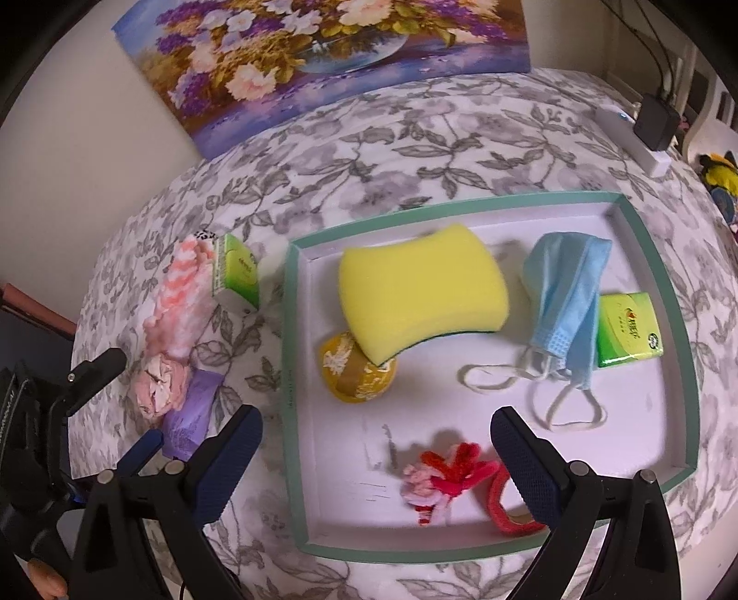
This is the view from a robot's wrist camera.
Query: From where this photo was taken, how far away is the blue face mask at (569,296)? Round it. Reply in plain English.
Result: Seen from the camera, the blue face mask at (569,296) lies at a depth of 12 cm.
Query: From where this photo was taken, how far away is the grey floral cloth at (415,139)? Round it. Reply in plain English.
Result: Seen from the camera, the grey floral cloth at (415,139) lies at a depth of 26 cm.
Query: From where this photo was taken, how far away is the yellow sponge at (422,289)? Round it. Reply in plain English.
Result: Seen from the camera, the yellow sponge at (422,289) lies at a depth of 16 cm.
Query: From where this photo was taken, how far away is the red pipe-cleaner flower at (447,473)? Round it. Reply in plain English.
Result: Seen from the camera, the red pipe-cleaner flower at (447,473) lies at a depth of 14 cm.
Query: From where this photo was taken, how far away is the surface at (315,501)? Round it. Reply in plain English.
Result: Seen from the camera, the surface at (315,501) lies at a depth of 17 cm.
Query: From where this photo was taken, how far away is the red tape roll at (502,503)? Round it. Reply in plain English.
Result: Seen from the camera, the red tape roll at (502,503) lies at a depth of 14 cm.
Query: How far into the scene is the yellow tape roll at (354,374), counting from the camera? Round it. Reply in plain English.
Result: In camera coordinates, the yellow tape roll at (354,374) has a depth of 18 cm.
